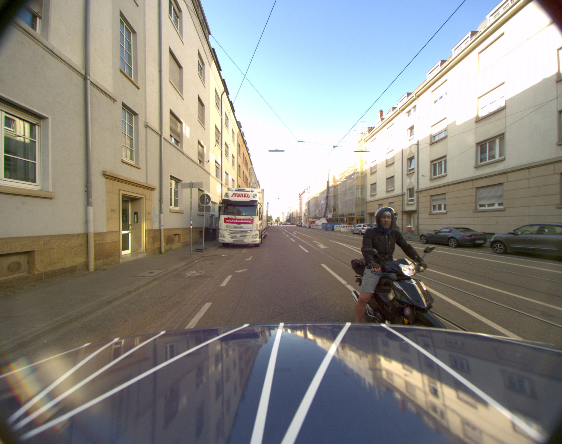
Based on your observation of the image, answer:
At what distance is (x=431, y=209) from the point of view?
1849 centimetres

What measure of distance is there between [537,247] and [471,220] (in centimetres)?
742

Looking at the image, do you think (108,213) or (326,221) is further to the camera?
(326,221)

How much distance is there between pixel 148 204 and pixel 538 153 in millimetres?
20298

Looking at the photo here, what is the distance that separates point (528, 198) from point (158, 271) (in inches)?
755

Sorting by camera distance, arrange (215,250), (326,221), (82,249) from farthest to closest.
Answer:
(326,221)
(215,250)
(82,249)

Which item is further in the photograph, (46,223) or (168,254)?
(168,254)

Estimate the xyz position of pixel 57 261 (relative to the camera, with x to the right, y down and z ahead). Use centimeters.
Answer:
(-544, 91, 478)

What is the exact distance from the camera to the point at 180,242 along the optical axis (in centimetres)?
1110

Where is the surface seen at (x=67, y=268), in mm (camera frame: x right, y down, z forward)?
(-5454, 1117, 5026)

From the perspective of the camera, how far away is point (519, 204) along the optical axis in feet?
38.8

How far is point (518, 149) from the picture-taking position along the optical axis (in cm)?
1186

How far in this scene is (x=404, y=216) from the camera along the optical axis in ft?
72.6

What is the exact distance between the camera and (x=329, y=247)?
1247 cm

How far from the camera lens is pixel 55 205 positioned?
4.77 meters

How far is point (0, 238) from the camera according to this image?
3.82 meters

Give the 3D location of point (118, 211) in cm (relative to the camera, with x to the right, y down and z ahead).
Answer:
(-554, -44, 669)

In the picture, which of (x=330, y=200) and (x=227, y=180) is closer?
(x=227, y=180)

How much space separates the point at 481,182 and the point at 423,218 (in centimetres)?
597

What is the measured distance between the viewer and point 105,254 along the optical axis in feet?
20.2

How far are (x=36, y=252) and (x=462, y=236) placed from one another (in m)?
17.7

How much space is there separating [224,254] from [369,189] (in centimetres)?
2652

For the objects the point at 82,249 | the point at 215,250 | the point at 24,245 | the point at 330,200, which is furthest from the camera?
the point at 330,200
